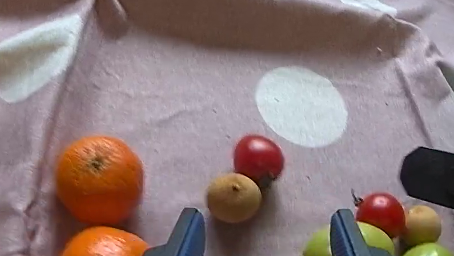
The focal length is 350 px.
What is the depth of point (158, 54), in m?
0.23
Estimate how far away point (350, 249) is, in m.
0.09
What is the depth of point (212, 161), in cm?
20.0
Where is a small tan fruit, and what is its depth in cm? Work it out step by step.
Pixel: (232, 196)
Endpoints: (206, 198), (261, 198)
Apparent size = 261 - 206 = 55 px
Real size ≈ 2.7 cm
Distance = focal length · real size / apparent size = 350 · 2.7 / 55 = 17.2 cm
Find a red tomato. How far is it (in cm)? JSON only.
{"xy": [378, 209], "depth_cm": 18.4}
